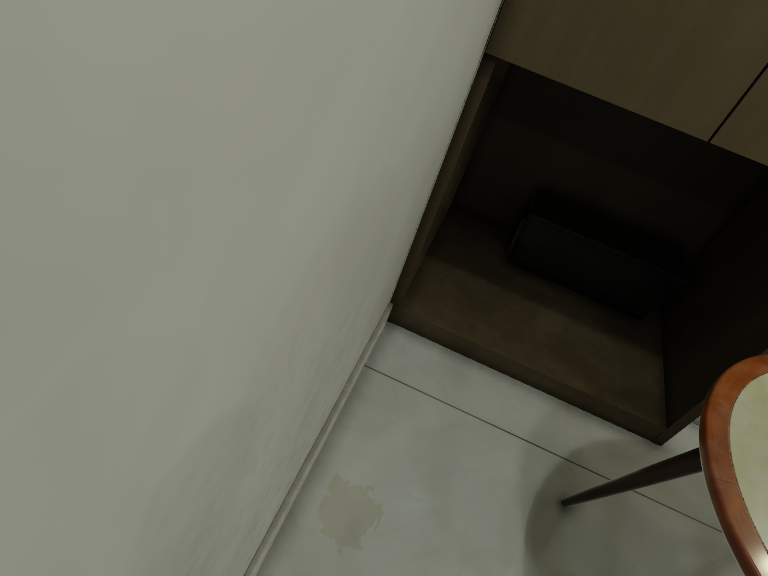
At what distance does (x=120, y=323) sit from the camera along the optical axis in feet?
0.595

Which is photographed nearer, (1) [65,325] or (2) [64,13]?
(2) [64,13]

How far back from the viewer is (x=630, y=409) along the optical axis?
138.0 centimetres

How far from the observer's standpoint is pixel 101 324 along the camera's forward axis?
0.171m

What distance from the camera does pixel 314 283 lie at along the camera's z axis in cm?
44.6

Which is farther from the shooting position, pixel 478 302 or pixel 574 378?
pixel 478 302

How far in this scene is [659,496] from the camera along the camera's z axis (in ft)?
4.267

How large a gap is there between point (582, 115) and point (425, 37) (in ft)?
3.964

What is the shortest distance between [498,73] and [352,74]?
98.0cm

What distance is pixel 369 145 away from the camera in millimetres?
421

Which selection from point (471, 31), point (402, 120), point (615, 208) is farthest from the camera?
point (615, 208)

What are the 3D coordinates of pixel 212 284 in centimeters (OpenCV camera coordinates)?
(-7.9, -0.2, 24.2)

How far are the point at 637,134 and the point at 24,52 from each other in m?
1.625

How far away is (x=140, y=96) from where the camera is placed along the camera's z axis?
14.2 cm

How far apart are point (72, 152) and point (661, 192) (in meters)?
1.700

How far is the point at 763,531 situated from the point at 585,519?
61.0 cm

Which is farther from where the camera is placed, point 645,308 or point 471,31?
point 645,308

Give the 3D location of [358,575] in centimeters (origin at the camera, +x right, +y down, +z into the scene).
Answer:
(-4.9, 55.2, 101.1)

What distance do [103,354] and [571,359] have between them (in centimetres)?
142.4

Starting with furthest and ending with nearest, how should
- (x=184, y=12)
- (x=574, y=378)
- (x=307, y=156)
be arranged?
(x=574, y=378), (x=307, y=156), (x=184, y=12)

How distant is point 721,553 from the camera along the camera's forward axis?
1.234m

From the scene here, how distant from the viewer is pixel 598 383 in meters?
1.416

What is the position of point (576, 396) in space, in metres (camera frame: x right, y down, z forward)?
(0.514, 0.290, 1.406)
